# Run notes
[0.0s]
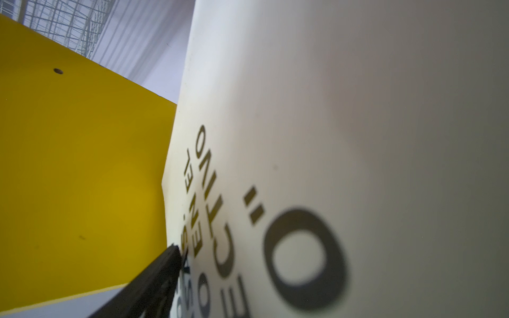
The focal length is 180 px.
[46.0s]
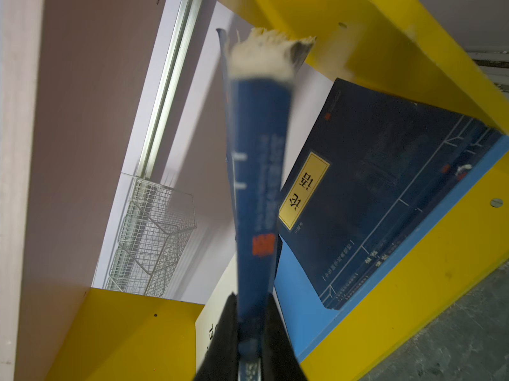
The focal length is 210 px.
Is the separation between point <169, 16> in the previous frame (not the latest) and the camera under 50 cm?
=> yes
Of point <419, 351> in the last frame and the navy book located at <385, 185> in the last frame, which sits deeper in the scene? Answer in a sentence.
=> Point <419, 351> in the last frame is more distant.
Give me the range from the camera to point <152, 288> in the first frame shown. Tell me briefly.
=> About 7.1 cm from the camera.
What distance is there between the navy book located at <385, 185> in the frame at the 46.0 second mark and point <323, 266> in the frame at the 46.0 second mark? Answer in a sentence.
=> I'd say 9.7 cm.
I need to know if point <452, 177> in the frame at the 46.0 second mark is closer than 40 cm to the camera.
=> yes
